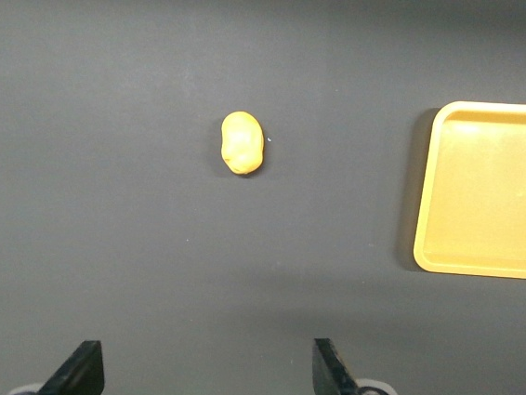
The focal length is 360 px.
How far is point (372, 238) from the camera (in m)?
0.598
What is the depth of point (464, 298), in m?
0.607
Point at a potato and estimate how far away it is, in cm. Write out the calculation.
Pixel: (242, 143)
Opposite edges: (243, 111), (243, 175)
Span in pixels = 175 - 111 = 64 px
Real span ≈ 9.5 cm
Depth = focal length · real span / span in pixels = 360 · 9.5 / 64 = 53.4 cm
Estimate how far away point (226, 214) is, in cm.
60.6
